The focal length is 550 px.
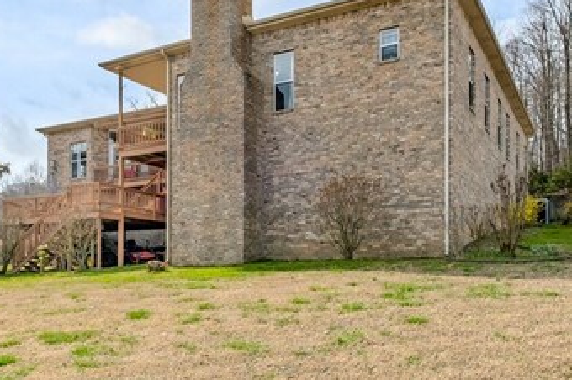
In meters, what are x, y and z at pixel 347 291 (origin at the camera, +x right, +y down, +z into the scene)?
(1.03, 1.69, 9.33)

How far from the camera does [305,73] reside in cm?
1519

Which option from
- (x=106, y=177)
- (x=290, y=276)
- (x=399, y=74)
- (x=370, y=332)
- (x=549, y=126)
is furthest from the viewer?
(x=549, y=126)

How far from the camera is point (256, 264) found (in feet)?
47.4

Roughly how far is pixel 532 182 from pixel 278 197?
61.3 ft

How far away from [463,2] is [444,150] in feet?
14.2

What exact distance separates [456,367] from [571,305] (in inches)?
119

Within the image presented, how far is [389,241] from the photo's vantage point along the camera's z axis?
45.3 feet

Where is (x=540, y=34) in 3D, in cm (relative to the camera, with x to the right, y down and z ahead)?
(1752, -1075, 3732)

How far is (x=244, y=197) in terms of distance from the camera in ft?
49.4

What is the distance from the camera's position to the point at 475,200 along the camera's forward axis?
53.2ft

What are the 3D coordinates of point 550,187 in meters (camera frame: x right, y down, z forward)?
(12.82, -0.18, 26.77)

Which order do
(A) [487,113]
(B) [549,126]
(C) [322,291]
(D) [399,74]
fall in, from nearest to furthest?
(C) [322,291] < (D) [399,74] < (A) [487,113] < (B) [549,126]

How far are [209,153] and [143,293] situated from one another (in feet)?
19.0

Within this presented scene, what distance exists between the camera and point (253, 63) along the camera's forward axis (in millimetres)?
16043

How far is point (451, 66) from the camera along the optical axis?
13511mm

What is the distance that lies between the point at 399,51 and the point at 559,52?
28812 millimetres

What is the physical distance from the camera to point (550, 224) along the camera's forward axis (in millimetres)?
21948

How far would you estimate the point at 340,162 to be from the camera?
14.5 metres

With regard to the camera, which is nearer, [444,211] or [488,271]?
[488,271]

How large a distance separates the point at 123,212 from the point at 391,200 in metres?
9.38

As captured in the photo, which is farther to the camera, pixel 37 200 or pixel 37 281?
pixel 37 200

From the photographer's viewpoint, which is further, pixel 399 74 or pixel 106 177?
pixel 106 177
